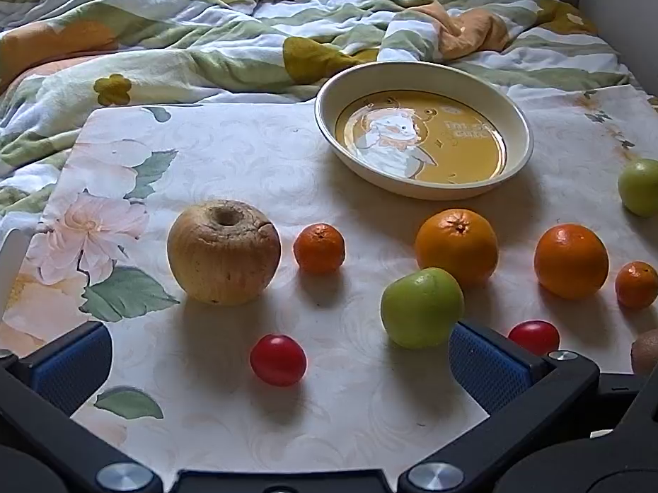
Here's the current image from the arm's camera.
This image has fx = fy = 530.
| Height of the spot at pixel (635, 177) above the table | 0.04 m |
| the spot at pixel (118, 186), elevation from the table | 0.00 m |
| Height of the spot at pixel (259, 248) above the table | 0.05 m |
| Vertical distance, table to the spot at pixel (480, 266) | 0.03 m |
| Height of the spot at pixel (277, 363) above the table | 0.02 m |
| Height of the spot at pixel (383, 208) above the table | 0.00 m |
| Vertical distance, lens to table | 0.29 m |
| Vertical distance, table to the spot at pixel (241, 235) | 0.06 m |
